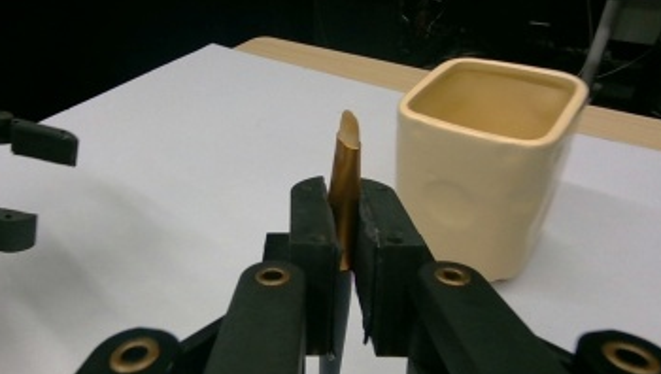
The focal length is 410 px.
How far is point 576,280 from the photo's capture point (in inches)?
10.37

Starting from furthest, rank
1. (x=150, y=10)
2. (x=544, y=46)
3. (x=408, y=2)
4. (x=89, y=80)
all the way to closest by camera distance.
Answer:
(x=544, y=46), (x=408, y=2), (x=150, y=10), (x=89, y=80)

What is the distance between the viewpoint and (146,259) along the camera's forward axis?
30.3cm

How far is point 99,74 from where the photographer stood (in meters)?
1.105

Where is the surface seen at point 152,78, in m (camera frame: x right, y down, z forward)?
(-0.253, -0.154, 0.564)

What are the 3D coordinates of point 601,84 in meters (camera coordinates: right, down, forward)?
(1.051, -0.400, 1.658)

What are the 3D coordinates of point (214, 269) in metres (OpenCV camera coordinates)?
(-0.084, 0.059, 0.292)

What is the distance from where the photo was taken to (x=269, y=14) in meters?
1.619

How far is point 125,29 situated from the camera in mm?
1147

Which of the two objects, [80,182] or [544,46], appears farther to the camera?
[544,46]

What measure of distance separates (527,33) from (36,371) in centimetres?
215.4

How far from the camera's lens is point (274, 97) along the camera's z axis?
0.488m

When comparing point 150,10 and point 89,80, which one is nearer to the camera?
point 89,80

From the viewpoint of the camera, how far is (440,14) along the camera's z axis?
1.979 metres

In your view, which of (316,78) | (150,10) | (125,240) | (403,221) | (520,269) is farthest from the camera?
(150,10)

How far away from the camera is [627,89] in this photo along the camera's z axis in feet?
5.378

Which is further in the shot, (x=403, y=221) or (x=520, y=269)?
(x=520, y=269)

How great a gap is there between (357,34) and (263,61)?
1.258m

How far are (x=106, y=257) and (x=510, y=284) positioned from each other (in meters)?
0.290

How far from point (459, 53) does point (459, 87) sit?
1.917 m

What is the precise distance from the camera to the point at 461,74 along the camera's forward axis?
26.6cm

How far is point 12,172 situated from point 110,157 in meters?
0.105

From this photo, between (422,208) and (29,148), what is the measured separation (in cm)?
25.4
